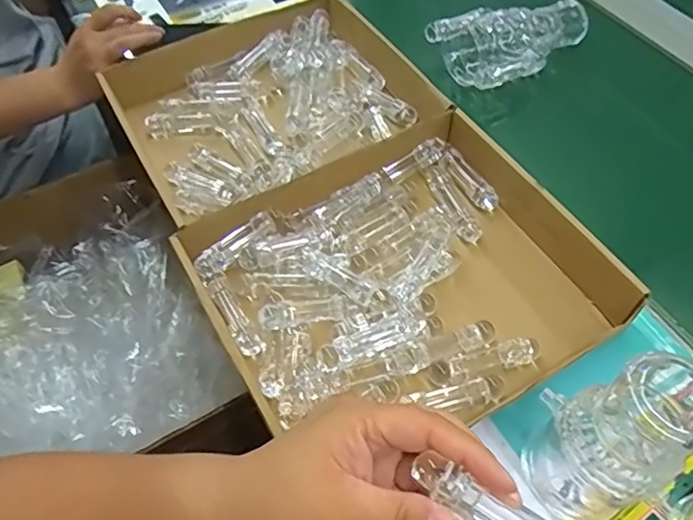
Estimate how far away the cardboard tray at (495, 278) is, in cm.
50.7
